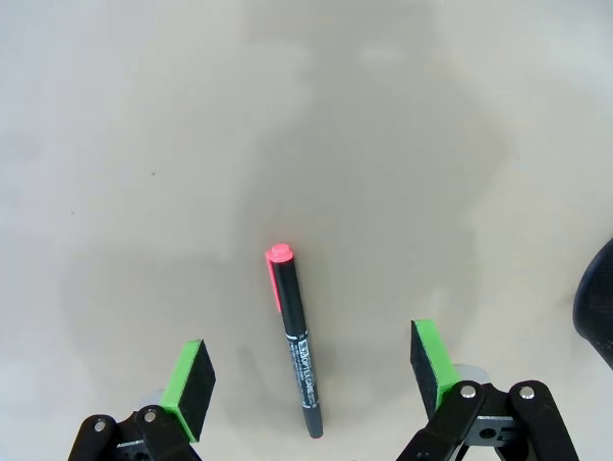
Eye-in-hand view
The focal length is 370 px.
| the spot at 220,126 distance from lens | 154 mm |
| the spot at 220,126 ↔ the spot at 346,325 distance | 117 mm |
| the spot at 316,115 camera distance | 151 mm |
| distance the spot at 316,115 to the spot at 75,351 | 215 mm |
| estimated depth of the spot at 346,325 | 188 mm |
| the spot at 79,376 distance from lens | 218 mm |
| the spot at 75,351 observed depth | 208 mm |
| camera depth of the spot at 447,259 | 172 mm |
